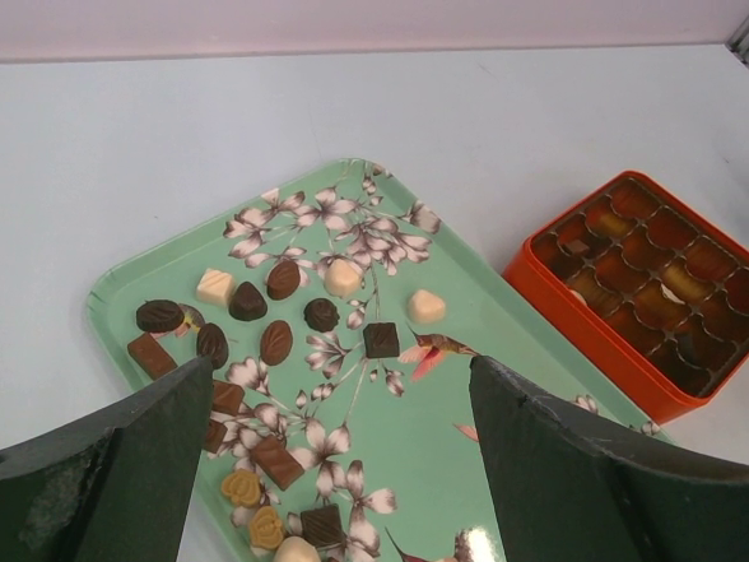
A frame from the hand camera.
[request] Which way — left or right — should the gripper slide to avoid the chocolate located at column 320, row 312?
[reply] Right.
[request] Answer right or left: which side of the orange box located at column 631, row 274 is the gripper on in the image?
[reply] Left.
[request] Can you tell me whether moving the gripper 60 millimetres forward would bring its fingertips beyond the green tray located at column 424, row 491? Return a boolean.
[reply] True
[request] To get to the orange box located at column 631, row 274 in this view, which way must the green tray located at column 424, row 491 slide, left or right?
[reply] Right.
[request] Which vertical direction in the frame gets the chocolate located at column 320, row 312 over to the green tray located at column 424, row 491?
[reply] Down.
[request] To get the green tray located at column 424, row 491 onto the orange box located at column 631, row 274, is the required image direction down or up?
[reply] Up.
